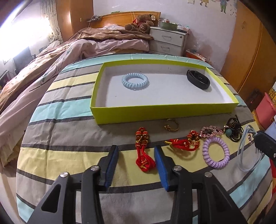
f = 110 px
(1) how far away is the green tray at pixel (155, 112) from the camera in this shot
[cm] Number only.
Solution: 13.6
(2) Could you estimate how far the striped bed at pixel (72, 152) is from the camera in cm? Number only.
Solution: 11.8
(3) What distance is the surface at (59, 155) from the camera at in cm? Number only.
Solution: 11.2
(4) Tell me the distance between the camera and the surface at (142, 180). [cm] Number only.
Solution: 10.4
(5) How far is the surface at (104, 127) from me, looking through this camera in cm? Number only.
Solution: 14.3
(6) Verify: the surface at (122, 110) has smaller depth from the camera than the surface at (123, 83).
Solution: yep
